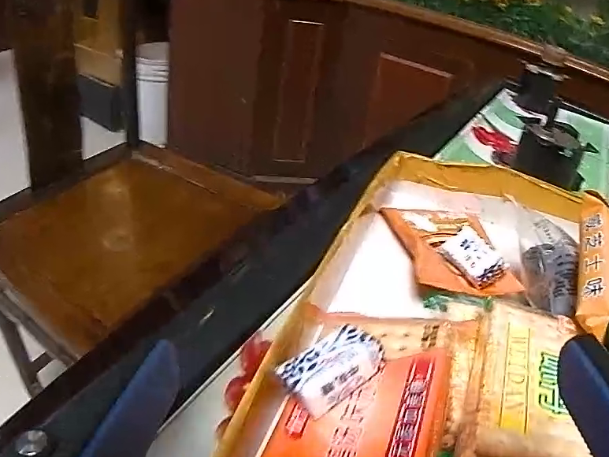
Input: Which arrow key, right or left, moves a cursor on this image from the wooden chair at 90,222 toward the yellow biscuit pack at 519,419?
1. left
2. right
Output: 2
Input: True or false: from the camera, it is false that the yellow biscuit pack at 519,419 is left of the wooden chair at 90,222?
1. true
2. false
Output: 1
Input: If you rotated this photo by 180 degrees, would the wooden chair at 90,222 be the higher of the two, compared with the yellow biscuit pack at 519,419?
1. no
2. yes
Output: 1
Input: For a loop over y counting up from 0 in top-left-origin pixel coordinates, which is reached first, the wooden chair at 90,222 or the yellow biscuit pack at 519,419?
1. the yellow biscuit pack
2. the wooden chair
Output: 2
